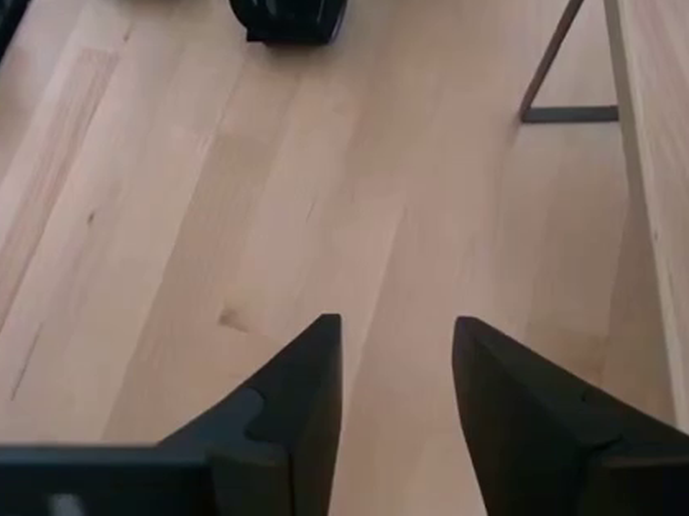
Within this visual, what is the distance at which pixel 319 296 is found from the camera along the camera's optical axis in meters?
0.344

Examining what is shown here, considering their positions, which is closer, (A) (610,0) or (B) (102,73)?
(A) (610,0)

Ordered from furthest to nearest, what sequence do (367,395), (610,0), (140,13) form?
(140,13) > (367,395) > (610,0)

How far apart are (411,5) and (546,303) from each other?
238 millimetres

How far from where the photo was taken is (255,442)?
0.059m

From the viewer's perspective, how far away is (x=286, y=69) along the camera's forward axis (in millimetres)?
391

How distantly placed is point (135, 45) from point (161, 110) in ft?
0.208

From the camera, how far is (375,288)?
0.343 metres

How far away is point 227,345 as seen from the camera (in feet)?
1.116

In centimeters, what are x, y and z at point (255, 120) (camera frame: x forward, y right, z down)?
(38.2, -6.3, -9.8)

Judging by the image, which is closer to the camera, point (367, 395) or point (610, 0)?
point (610, 0)

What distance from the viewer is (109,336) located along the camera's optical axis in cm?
34.8

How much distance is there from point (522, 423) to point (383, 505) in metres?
0.265

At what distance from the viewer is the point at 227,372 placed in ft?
1.101

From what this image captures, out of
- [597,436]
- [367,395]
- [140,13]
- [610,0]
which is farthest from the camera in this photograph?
[140,13]

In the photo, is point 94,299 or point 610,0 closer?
point 610,0

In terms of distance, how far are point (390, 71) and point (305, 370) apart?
0.343 m

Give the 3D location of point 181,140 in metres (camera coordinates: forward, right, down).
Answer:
(0.382, -0.116, -0.084)

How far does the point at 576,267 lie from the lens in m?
0.336

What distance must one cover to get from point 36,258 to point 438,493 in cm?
30.4

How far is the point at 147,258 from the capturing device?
1.181 ft

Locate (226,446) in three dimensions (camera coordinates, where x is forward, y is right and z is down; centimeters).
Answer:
(5.8, -1.3, 2.1)

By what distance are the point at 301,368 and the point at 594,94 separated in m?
0.362
